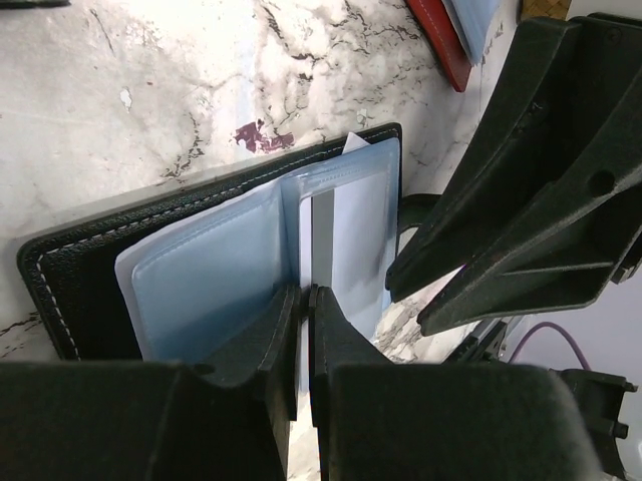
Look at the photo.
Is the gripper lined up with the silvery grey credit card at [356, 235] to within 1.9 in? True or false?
True.
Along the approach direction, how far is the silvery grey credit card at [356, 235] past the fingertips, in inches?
1.2 in.
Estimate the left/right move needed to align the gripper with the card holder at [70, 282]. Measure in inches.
Left: 2.1 in.
